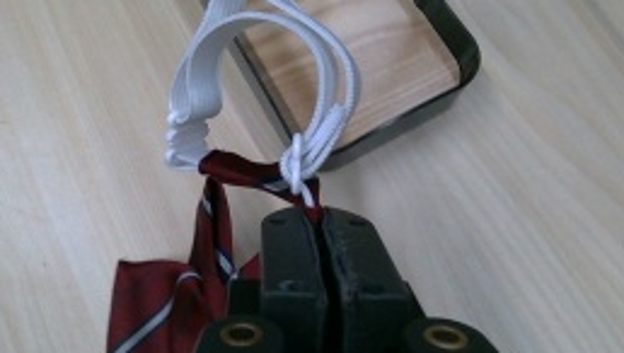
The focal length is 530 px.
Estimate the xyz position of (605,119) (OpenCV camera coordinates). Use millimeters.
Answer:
(148, -28, 283)

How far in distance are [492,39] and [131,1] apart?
0.644ft

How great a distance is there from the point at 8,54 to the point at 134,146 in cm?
9.2

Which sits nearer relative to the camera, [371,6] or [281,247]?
[281,247]

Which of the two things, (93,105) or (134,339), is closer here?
(134,339)

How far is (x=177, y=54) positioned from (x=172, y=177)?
0.07 meters

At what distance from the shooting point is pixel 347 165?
27.0 cm

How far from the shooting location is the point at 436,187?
0.27 metres

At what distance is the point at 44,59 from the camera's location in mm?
278

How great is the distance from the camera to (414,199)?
268 millimetres

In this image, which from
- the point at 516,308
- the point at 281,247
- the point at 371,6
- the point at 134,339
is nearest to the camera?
the point at 281,247

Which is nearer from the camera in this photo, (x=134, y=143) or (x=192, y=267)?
(x=192, y=267)

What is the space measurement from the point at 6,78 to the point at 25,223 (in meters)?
0.08

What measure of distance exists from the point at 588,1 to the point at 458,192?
0.426 feet

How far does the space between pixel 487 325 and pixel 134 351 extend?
166 mm

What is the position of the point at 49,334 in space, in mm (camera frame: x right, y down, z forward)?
(-127, 77, 240)

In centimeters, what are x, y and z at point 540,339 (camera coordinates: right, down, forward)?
(10.6, 7.7, 25.3)

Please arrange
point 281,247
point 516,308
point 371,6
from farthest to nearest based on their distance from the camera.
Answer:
point 371,6
point 516,308
point 281,247

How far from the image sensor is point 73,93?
27.4cm

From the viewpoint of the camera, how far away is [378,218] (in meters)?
0.27

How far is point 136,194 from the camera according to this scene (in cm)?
26.1

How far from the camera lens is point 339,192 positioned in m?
0.27

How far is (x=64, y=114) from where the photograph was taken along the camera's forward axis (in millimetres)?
270
